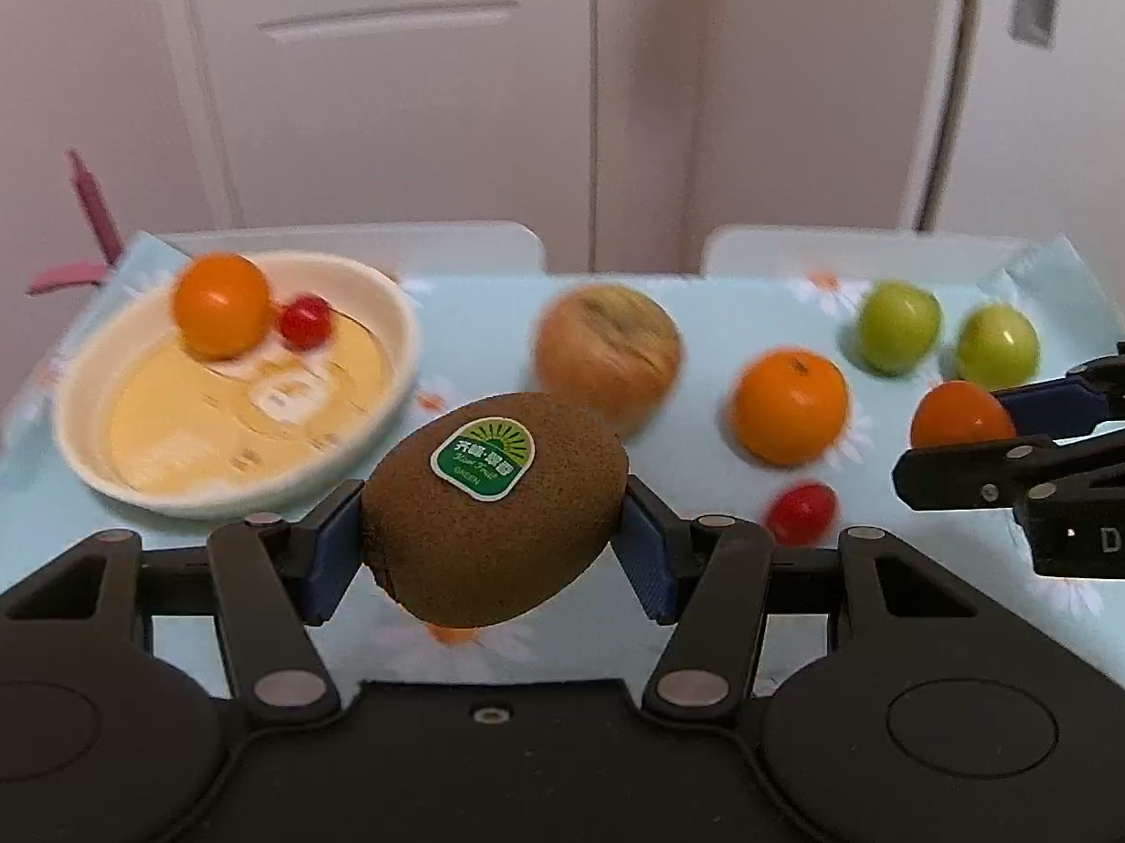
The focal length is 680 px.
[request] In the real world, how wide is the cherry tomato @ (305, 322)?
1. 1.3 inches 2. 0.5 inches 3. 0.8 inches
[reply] 1
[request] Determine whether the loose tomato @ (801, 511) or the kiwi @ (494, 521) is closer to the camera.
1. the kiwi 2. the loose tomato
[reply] 1
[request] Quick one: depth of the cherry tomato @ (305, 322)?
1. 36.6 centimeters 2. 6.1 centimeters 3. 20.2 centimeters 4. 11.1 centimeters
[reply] 1
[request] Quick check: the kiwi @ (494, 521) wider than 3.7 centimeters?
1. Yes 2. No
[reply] 1
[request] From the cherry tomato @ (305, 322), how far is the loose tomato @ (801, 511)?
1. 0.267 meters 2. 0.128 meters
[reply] 1
